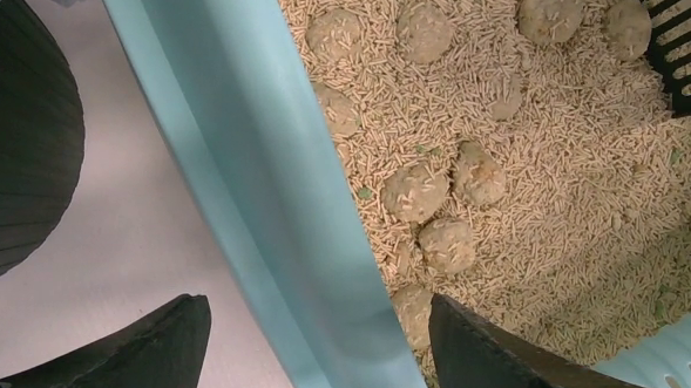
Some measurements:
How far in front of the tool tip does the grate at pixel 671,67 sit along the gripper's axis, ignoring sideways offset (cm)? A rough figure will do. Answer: approximately 18 centimeters
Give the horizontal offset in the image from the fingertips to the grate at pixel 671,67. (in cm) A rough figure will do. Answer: right: 22 centimeters
